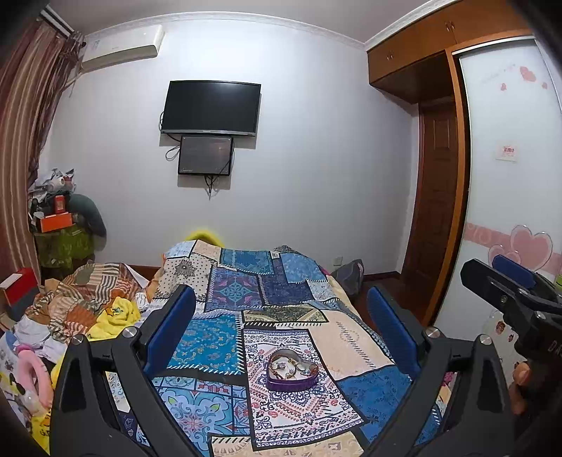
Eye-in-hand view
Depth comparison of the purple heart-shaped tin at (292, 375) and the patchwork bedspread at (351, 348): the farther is the patchwork bedspread.
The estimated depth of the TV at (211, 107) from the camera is 1359mm.
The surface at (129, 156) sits 1329mm from the camera.
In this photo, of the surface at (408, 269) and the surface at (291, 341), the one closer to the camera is the surface at (291, 341).
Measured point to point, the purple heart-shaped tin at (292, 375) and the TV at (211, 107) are 1631mm apart.
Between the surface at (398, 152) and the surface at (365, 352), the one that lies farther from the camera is the surface at (398, 152).
